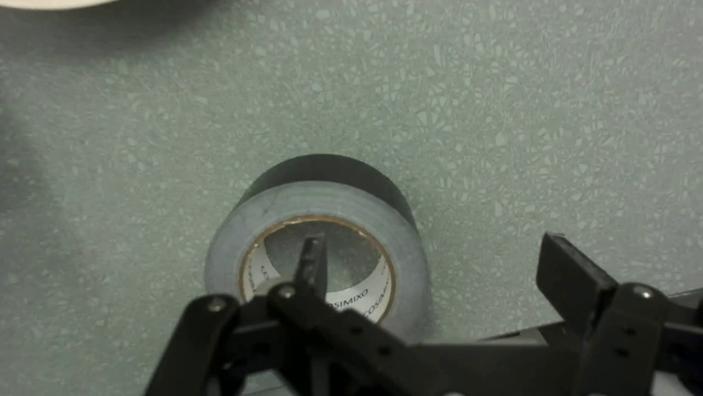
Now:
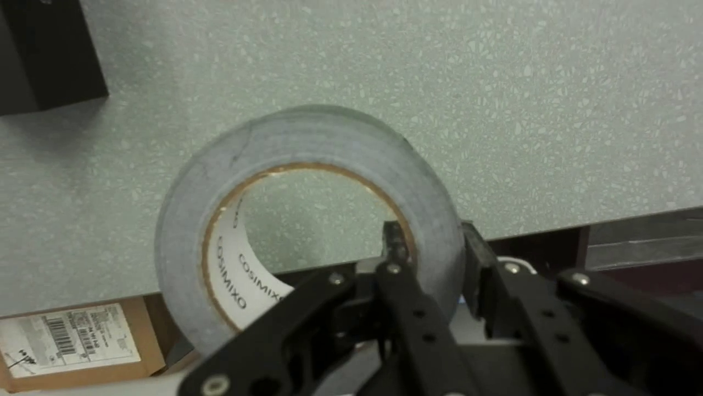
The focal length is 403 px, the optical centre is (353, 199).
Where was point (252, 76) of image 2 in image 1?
[149, 184]
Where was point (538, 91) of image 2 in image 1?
[518, 162]
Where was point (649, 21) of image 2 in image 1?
[657, 59]
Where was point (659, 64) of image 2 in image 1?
[678, 111]
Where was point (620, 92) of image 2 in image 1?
[628, 152]
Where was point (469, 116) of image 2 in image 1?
[433, 202]
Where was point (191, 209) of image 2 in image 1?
moved
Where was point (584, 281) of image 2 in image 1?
on the gripper
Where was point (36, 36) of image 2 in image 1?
out of view
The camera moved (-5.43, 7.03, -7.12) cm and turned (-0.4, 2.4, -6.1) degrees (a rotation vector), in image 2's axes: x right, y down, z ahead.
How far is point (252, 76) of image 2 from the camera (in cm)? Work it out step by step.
In image 1: (149, 184)
Lens distortion: small
With the camera's turn undone = (149, 184) rotated by (0.4, -2.4, 6.1) degrees = (130, 158)
Shift in x = 130 - 252 = -122 px
Pixels from centre = 130 - 353 = -223 px
Depth = (focal length * move right - pixels from centre * move ahead) / shift = (403 * (-5.43) - (-223) * (-7.12)) / (-122) = (-2188.29 - 1587.76) / (-122) = -3776.05 / (-122) = 31.0 cm
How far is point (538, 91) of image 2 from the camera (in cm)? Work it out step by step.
In image 1: (518, 162)
Lens distortion: small
With the camera's turn undone = (518, 162) rotated by (0.4, -2.4, 6.1) degrees = (502, 176)
Shift in y = 176 - 91 = 85 px
Pixels from centre = 176 - 199 = -23 px
Depth = (focal length * move down - pixels from centre * move ahead) / shift = (403 * 7.03 - (-23) * (-7.12)) / 85 = (2833.09 - 163.76) / 85 = 2669.33 / 85 = 31.4 cm
